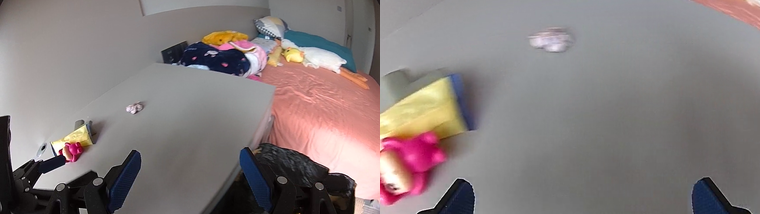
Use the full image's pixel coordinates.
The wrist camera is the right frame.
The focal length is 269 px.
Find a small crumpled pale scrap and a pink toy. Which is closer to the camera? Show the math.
Small crumpled pale scrap: pixel (551, 39), depth ≈ 27.0 cm
Pink toy: pixel (403, 168), depth ≈ 14.2 cm
Comparison: 14.2 < 27.0
Closer to the camera: pink toy
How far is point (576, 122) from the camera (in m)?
0.214
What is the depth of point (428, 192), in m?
0.161
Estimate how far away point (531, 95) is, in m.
0.231
